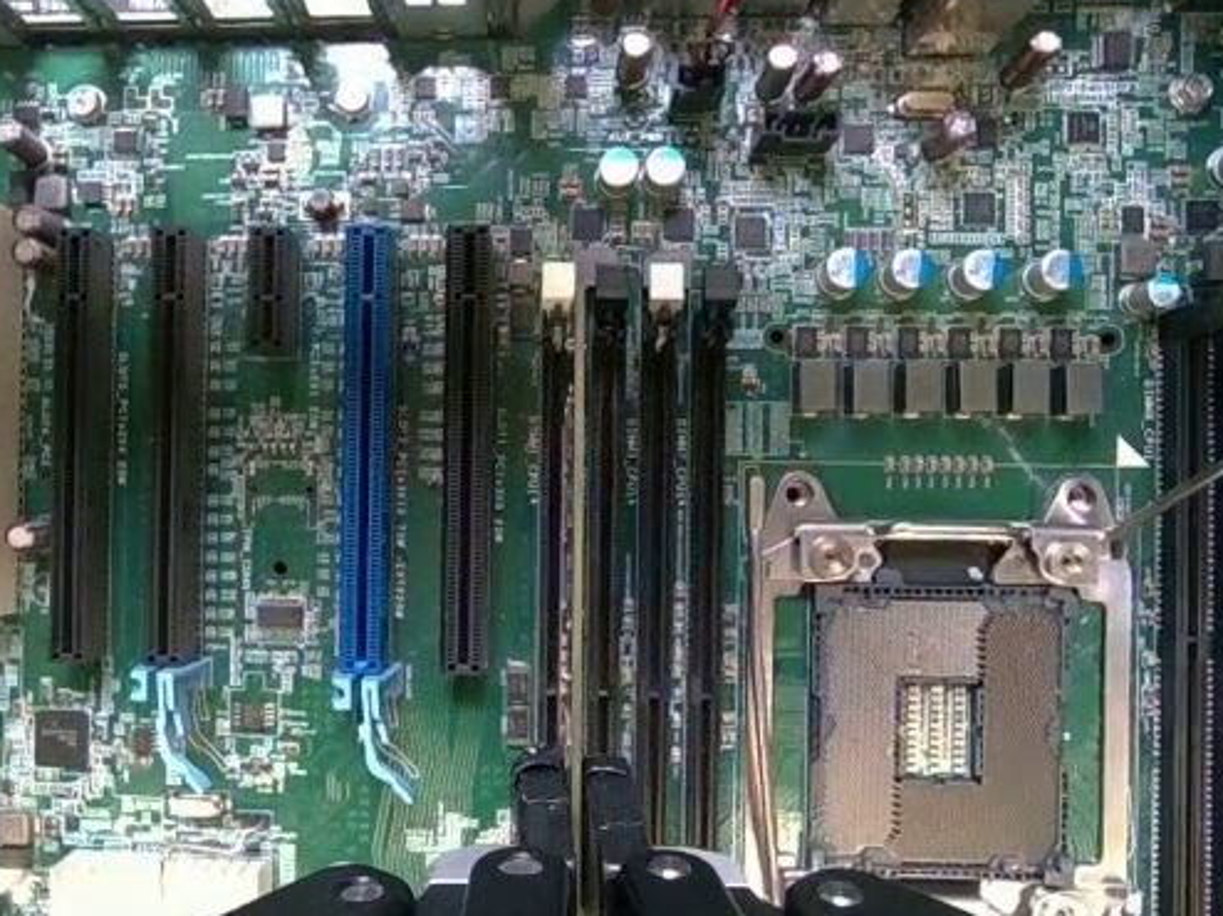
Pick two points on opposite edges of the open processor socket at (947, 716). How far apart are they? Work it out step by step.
Real size ~ 7.5 cm
Edge pixels: (752, 715), (1130, 717)
Size in pixels = sqrt((1130 - 752)**2 + (717 - 715)**2) = 378 px
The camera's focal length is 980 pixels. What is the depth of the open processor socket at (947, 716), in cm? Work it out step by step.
Distance = focal length * real size / size in pixels = 980 * 7.5 / 378 = 19.4 cm
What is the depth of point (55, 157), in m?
0.208
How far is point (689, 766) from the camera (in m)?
0.197
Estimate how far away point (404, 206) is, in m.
0.204
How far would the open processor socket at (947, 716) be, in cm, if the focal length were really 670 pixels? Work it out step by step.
Distance = focal length * real size / size in pixels = 670 * 7.5 / 378 = 13.3 cm
